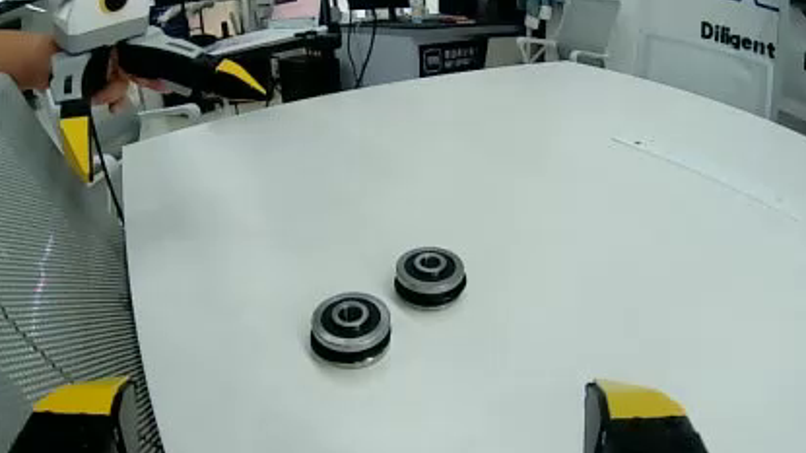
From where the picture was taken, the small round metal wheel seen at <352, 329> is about 0.20m away.
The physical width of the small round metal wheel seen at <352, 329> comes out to 0.04m.
